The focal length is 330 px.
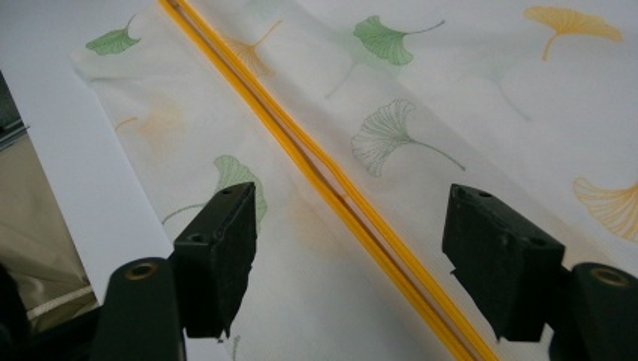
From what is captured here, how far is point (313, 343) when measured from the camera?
151mm

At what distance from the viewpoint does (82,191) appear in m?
0.205

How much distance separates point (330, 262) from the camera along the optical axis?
0.538 feet

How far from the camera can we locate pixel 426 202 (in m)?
0.169

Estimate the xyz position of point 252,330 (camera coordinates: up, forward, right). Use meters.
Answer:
(-0.072, 0.158, -0.032)

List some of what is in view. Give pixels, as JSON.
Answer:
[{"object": "orange band", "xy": [331, 181]}]

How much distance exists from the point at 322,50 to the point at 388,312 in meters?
0.167

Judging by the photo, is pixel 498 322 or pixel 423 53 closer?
pixel 498 322

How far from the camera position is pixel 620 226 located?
15.2cm

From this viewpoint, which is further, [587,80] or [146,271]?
[587,80]

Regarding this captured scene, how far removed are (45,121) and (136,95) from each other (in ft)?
0.227

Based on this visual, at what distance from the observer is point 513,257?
0.069 metres

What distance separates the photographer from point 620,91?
17.9cm

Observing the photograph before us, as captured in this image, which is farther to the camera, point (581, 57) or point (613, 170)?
point (581, 57)

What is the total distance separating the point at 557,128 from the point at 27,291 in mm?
417

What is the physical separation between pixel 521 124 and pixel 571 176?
0.037 metres

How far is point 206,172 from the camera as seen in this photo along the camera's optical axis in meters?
0.196

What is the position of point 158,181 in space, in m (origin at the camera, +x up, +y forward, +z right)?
(0.000, 0.199, -0.097)
